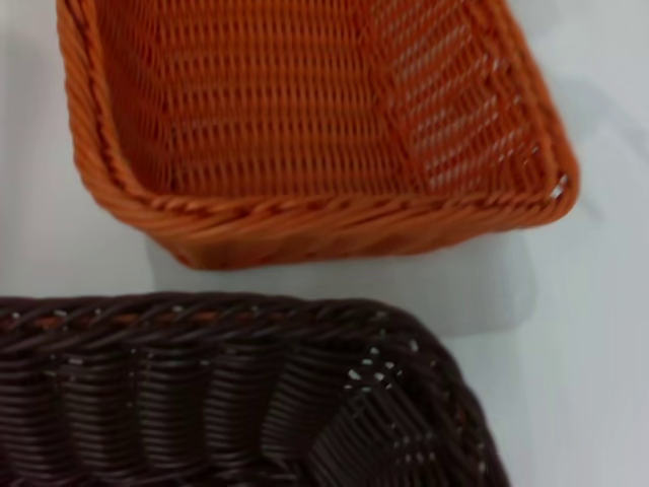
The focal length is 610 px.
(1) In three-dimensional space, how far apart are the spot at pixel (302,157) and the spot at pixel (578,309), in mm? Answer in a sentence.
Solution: distance from the spot at pixel (302,157) to the spot at pixel (578,309) is roughly 174 mm
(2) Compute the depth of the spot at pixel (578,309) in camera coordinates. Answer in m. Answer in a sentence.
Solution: Looking through the camera, the spot at pixel (578,309) is about 0.344 m away.
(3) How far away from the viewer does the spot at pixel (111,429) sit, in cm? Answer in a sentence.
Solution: The spot at pixel (111,429) sits 21.8 cm from the camera.
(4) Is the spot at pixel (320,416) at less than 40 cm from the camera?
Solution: yes
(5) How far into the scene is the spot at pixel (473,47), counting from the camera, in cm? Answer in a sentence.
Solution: Relative to the camera, the spot at pixel (473,47) sits at a depth of 31.1 cm.
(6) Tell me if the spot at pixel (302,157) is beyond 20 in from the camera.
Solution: no
